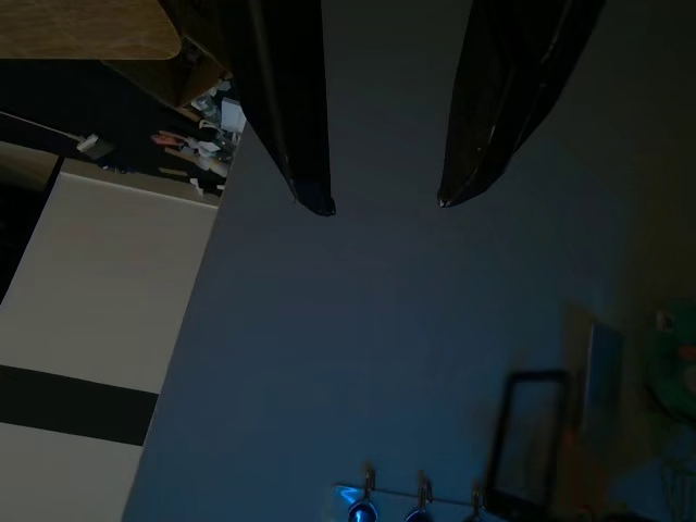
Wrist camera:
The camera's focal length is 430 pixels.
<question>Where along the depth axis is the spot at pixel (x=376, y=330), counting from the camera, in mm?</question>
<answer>about 391 mm</answer>
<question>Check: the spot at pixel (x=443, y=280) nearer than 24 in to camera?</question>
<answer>yes</answer>
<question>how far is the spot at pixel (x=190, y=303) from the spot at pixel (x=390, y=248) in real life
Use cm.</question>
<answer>about 18.5 cm</answer>
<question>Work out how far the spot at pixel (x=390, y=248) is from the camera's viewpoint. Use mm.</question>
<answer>about 410 mm</answer>
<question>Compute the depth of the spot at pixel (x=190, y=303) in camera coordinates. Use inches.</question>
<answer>about 14.3 in</answer>
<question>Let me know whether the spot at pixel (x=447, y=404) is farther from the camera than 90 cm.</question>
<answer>no</answer>
